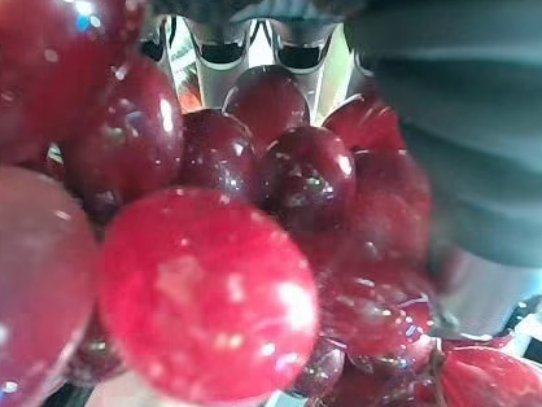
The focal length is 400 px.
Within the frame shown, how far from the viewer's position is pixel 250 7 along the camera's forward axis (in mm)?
76

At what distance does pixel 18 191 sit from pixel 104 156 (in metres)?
0.014

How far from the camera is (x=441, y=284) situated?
0.235 ft

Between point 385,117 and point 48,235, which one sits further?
point 385,117

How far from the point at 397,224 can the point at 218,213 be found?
0.035 metres

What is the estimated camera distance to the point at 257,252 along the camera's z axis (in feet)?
0.200

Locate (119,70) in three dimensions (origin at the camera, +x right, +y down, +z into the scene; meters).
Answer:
(-0.025, -0.021, 0.067)

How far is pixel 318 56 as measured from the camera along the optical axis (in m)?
0.113

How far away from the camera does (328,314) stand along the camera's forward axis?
74 millimetres

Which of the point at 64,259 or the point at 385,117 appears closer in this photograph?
the point at 64,259

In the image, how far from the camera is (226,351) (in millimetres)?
56

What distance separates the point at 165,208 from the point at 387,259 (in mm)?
41

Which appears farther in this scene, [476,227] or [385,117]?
[385,117]

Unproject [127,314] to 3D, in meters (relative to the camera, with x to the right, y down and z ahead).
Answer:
(-0.022, 0.017, 0.060)

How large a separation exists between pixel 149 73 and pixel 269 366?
0.052 metres

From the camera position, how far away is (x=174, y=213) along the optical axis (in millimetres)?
65

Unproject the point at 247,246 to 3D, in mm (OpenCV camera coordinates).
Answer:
(-4, 7, 62)

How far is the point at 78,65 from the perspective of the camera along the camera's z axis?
6.1 cm

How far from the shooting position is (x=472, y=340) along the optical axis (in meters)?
0.092
